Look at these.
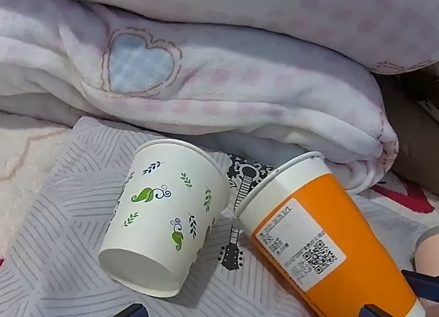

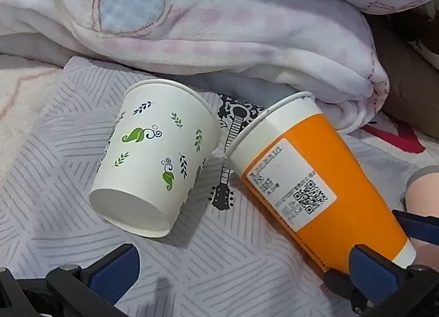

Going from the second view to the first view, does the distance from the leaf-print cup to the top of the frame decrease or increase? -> increase
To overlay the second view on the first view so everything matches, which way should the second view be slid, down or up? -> down
